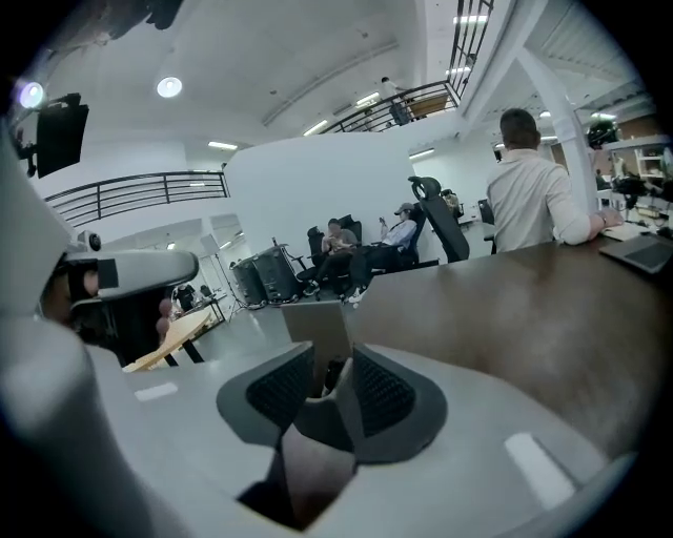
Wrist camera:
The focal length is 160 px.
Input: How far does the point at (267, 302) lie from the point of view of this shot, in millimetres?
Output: ~3288 millimetres
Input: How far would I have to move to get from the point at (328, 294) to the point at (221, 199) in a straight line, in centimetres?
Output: ~377.3 centimetres
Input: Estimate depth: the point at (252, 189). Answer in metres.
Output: ~3.262 metres
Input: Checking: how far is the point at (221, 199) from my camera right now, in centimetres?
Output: ~352.3 centimetres
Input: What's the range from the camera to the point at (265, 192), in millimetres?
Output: ~3133 millimetres
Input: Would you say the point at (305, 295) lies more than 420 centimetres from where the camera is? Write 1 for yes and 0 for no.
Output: 0
